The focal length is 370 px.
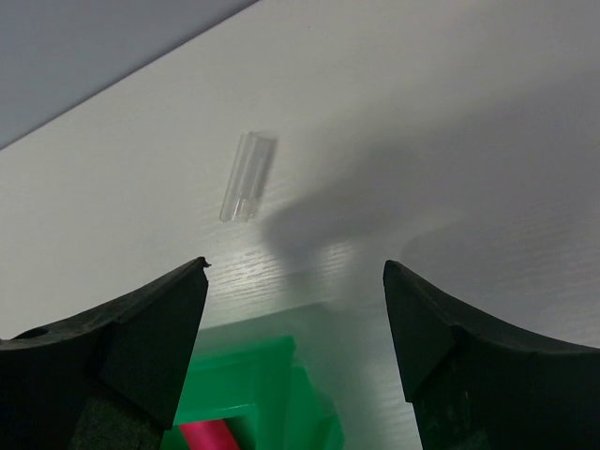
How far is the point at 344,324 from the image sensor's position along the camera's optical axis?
0.17m

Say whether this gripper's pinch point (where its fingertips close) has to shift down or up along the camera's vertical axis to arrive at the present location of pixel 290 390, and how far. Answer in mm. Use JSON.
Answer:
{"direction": "down", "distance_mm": 53}

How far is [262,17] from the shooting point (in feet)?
0.54

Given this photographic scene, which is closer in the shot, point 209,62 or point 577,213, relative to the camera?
point 577,213

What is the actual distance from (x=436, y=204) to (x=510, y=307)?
53 millimetres

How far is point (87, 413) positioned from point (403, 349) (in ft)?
0.29

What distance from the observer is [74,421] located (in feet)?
0.22

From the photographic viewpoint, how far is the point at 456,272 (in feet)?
0.52

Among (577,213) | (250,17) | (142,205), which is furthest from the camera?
(142,205)

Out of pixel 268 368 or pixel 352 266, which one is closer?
pixel 268 368

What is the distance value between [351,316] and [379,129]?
3.38 inches

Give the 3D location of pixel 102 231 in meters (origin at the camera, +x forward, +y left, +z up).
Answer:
(0.206, 0.116, -0.005)

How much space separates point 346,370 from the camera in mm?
177

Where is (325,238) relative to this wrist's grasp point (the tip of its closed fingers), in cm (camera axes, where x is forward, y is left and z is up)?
(2.2, -1.4, 1.2)

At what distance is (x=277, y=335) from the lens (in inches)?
7.26

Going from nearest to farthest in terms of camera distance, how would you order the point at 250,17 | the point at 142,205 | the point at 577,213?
the point at 577,213 < the point at 250,17 < the point at 142,205

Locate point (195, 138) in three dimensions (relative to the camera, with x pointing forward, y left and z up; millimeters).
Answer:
(183, 56, 42)

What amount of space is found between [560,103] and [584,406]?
5.13 inches

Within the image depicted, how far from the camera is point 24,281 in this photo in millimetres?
229

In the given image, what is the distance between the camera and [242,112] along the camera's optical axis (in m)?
0.17

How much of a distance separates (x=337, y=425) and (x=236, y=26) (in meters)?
0.19

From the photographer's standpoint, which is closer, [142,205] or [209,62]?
[209,62]

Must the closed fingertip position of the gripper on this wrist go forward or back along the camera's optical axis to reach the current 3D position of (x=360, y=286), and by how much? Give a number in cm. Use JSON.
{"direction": "forward", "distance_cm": 2.0}

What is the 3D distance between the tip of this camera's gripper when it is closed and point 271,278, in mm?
36

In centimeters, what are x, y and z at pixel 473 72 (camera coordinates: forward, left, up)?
(14.5, -6.6, 6.0)

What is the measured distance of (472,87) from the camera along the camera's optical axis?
14.6cm
